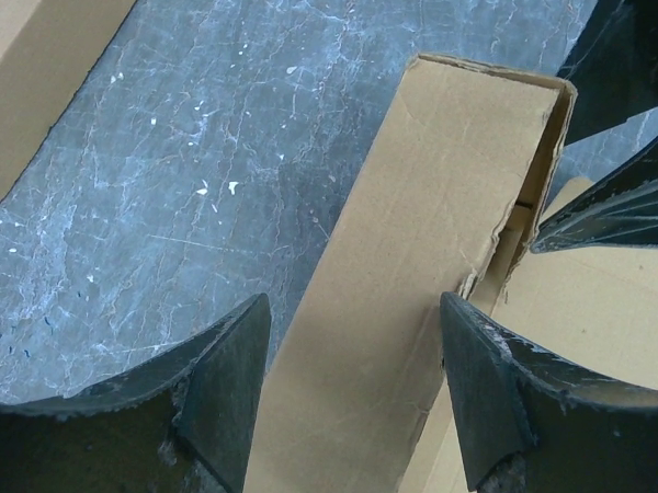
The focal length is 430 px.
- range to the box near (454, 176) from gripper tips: 0.062 metres.
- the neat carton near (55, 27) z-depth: 0.318 metres.
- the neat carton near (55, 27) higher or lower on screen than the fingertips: Higher.
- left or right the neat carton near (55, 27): Left.
